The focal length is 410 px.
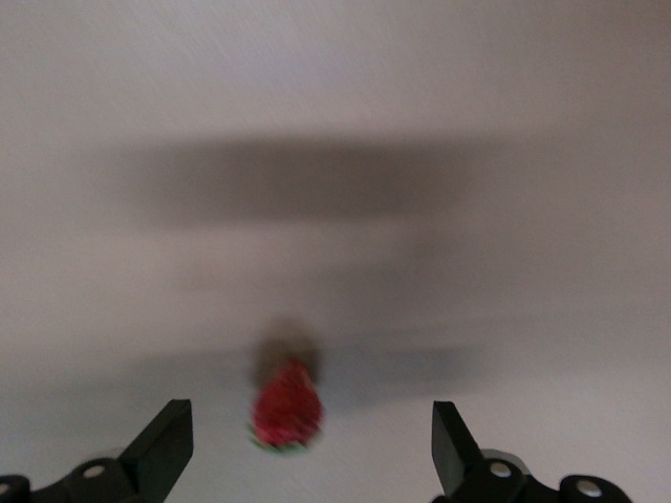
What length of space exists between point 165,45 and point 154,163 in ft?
0.125

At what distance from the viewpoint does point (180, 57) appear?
129 millimetres

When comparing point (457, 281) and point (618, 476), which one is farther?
point (618, 476)

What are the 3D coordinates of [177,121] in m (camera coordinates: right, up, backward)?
(-0.054, 0.045, -0.136)

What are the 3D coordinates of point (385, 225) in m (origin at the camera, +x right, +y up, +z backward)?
(0.018, 0.012, -0.158)

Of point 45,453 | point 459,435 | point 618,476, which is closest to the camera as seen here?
point 459,435

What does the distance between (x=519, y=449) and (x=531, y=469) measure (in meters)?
0.019

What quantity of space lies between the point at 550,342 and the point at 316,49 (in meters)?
0.161

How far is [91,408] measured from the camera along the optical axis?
0.176m

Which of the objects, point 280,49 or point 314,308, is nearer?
point 280,49

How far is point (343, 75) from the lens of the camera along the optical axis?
0.445 ft

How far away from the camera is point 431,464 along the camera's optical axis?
8.30 inches

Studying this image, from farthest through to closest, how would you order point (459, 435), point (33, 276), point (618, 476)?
point (618, 476) → point (33, 276) → point (459, 435)

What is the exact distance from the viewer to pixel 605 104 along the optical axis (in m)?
0.148

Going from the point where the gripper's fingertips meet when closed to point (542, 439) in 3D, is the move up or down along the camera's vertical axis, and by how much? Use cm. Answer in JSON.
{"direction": "down", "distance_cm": 3.5}

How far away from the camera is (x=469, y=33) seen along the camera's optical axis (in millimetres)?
134

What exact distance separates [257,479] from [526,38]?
224mm

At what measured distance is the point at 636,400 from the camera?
20.9cm

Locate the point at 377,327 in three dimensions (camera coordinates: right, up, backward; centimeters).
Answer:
(1.7, -3.1, -17.5)

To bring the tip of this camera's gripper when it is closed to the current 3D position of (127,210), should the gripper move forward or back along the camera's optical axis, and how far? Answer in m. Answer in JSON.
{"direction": "back", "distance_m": 0.019}

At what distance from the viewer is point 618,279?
178 millimetres

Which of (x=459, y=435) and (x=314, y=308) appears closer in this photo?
(x=459, y=435)

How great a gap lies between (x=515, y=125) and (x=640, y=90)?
4.8cm

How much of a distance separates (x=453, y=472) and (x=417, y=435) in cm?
8.6

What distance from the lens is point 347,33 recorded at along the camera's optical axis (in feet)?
0.429

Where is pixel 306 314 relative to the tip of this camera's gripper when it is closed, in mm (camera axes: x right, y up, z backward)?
(-3, 38, -5)

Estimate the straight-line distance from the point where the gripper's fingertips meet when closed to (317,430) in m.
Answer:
0.015
